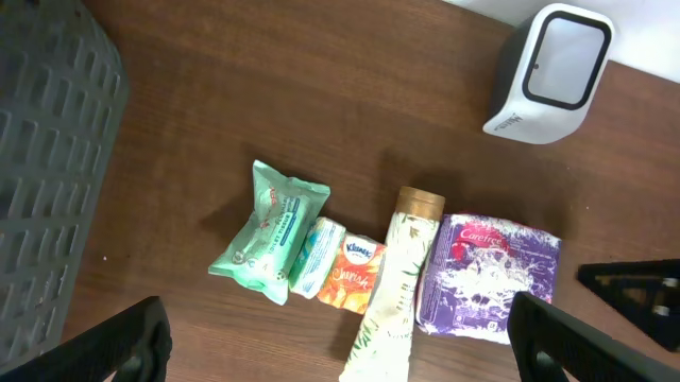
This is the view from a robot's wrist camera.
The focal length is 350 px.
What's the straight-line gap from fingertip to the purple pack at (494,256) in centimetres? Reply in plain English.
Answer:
Straight-line range from the fingertips to the purple pack at (494,256): 28.5 cm.
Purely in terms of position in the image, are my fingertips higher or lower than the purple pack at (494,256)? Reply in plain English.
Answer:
In the image, the fingertips appear lower than the purple pack at (494,256).
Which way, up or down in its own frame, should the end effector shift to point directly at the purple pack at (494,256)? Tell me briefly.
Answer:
It's down in the gripper's frame.
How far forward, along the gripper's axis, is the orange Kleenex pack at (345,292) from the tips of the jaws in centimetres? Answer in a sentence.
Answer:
The orange Kleenex pack at (345,292) lies ahead of the gripper tips, along the gripper axis, by 19.5 cm.
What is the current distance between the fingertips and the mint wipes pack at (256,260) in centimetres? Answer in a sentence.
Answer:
From the fingertips, the distance to the mint wipes pack at (256,260) comes to 23.9 cm.
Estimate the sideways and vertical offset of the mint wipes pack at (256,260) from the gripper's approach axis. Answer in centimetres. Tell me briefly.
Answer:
It's 7.8 cm left and 12.6 cm down.
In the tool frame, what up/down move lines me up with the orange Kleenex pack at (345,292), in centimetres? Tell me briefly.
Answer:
It's 17.1 cm down.
